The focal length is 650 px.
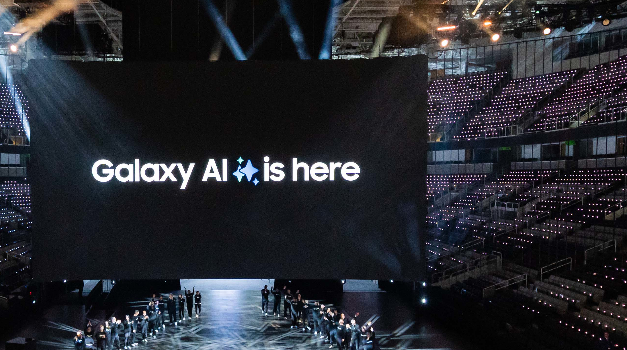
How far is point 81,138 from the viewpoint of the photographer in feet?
12.9

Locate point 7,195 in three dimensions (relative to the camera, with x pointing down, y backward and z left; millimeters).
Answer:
(1000, -29674, 14744)

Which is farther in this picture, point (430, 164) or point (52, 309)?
point (430, 164)

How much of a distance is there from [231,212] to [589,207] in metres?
21.2

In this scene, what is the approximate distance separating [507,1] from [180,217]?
1934cm

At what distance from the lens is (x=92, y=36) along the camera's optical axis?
1817 cm

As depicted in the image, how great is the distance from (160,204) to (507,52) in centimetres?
3175

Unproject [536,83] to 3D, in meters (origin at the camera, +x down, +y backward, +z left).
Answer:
(-4.02, -30.39, -9.67)

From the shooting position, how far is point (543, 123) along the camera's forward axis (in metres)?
27.1

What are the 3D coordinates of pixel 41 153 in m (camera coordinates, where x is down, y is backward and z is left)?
(-0.14, -3.90, 1.71)

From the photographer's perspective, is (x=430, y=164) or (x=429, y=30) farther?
(x=430, y=164)

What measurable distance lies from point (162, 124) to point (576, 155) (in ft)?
96.4

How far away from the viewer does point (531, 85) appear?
1200 inches

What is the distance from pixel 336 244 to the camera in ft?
13.5

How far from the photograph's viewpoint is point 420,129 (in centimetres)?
418

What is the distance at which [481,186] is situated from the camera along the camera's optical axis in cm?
3194

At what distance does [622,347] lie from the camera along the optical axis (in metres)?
14.2

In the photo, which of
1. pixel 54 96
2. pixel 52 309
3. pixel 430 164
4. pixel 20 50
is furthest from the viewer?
pixel 430 164

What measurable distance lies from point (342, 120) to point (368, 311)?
17465 millimetres

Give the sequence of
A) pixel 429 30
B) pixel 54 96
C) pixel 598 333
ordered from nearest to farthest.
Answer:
pixel 54 96 < pixel 429 30 < pixel 598 333

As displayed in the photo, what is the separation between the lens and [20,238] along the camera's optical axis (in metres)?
25.2

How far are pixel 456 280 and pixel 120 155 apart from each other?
19361 millimetres

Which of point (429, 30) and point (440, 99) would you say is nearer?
point (429, 30)
